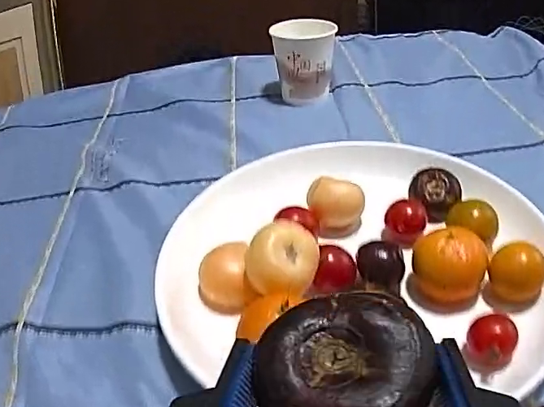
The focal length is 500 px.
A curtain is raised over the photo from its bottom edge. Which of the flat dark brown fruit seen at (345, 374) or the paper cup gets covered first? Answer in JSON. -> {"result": "the flat dark brown fruit"}
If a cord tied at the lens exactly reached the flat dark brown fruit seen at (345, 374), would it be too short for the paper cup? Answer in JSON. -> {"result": "yes"}
